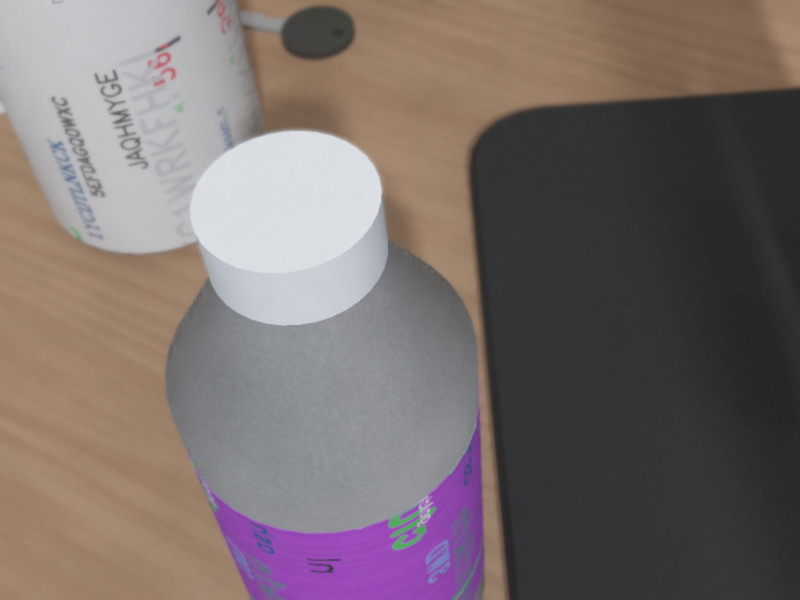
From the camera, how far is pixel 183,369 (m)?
0.201 m.

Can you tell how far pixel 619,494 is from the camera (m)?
0.286 m.

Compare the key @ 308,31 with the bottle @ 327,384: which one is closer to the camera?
The bottle.

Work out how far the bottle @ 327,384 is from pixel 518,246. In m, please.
0.162 m.

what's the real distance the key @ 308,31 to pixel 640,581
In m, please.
0.238 m.

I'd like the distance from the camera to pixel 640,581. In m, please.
0.271 m.

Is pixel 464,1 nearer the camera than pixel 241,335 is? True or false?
False.

